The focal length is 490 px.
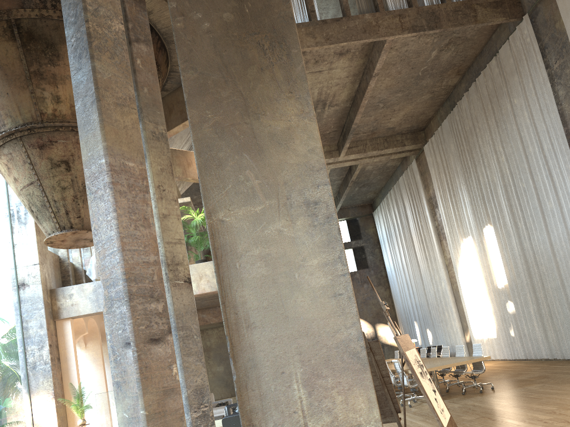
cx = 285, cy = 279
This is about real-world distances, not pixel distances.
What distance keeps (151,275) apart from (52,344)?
8515 millimetres

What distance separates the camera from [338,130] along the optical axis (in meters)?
18.2

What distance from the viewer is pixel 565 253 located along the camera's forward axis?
1232cm

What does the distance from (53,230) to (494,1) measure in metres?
12.2

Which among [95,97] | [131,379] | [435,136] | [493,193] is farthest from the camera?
[435,136]

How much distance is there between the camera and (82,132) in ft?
11.5

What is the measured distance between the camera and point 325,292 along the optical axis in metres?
4.01

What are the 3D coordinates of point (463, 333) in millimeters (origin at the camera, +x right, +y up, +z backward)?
(7103, -2164, -19477)

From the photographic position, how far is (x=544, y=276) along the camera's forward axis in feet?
43.7

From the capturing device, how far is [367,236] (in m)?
28.7

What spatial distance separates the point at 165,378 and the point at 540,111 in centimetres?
1253

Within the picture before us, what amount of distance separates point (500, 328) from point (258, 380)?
47.3 ft

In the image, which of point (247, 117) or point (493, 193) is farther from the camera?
point (493, 193)

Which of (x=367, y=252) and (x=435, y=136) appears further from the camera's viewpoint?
(x=367, y=252)

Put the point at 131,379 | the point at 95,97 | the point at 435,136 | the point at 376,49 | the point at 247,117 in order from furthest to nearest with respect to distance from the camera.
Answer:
the point at 435,136 > the point at 376,49 > the point at 247,117 > the point at 95,97 > the point at 131,379

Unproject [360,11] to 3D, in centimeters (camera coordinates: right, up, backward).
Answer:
(196, 694, -1264)

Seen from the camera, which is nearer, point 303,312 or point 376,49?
point 303,312

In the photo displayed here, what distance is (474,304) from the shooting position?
17595 mm

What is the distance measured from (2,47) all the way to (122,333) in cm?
463

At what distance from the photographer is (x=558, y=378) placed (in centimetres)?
1035

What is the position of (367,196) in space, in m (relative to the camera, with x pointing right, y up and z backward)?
(4.60, 4.63, -27.23)

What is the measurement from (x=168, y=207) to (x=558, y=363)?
1185 cm

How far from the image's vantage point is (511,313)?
50.5ft
